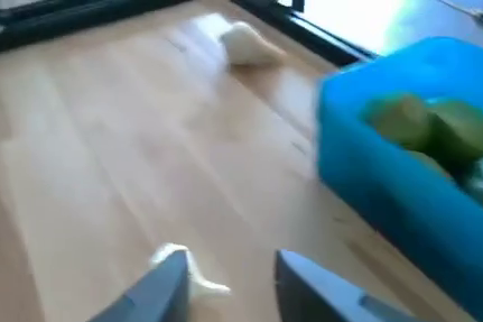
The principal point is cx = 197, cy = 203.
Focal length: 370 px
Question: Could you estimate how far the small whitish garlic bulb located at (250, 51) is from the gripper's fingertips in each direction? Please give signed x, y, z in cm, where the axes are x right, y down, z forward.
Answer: (3.4, -16.5, 24.2)

